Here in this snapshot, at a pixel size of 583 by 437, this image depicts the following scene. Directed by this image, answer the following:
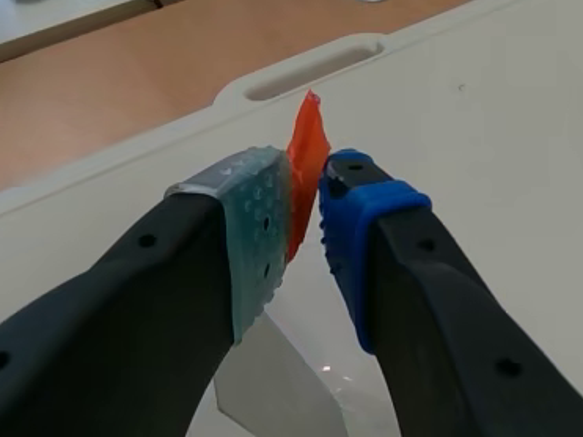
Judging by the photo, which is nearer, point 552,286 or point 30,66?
point 552,286

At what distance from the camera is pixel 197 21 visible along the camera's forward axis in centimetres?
82.6

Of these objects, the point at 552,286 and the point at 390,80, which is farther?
the point at 390,80

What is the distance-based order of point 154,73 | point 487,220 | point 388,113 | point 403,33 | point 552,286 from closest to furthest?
point 552,286 → point 487,220 → point 388,113 → point 403,33 → point 154,73

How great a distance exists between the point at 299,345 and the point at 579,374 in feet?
0.410

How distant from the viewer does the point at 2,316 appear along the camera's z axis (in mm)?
316

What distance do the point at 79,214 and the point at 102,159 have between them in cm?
3.8

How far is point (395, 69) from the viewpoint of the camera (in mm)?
395

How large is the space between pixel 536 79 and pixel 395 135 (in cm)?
10.7

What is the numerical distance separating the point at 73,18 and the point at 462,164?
26.33 inches

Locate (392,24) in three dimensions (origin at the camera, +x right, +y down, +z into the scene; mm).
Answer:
(132, -256, 786)

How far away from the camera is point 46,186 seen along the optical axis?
35.9 centimetres

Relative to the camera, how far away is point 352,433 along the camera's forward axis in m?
0.259

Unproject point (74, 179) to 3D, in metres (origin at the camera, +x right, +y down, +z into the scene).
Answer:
(-0.120, -0.022, 0.360)

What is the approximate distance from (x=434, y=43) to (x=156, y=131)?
19.4 cm

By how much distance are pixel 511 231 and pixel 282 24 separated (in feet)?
1.886

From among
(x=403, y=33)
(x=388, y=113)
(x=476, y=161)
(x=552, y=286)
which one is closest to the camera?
(x=552, y=286)

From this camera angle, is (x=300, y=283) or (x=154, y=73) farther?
(x=154, y=73)

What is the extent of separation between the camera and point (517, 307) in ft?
0.938

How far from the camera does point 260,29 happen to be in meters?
0.802

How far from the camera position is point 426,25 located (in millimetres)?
419

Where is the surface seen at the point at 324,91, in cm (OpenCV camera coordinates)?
(2.1, -8.0, 38.7)

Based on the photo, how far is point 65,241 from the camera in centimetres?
33.7
